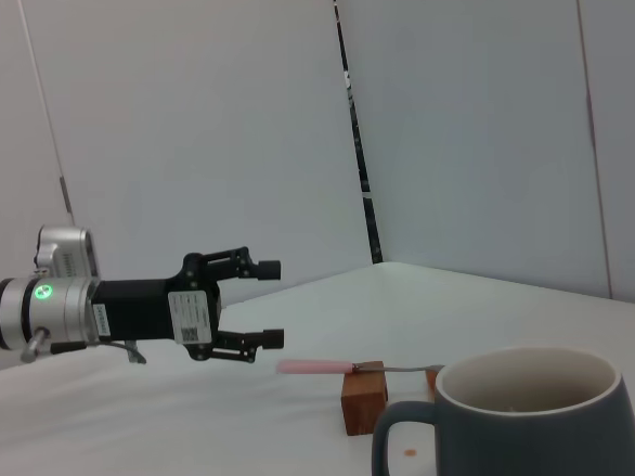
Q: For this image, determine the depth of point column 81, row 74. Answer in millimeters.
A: 797 millimeters
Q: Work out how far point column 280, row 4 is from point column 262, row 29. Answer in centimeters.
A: 4.3 centimeters
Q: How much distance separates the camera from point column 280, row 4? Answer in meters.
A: 0.885 meters
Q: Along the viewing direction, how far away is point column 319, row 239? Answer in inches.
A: 37.1 inches
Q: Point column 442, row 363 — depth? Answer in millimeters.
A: 565 millimeters
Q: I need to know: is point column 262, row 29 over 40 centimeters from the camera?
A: yes
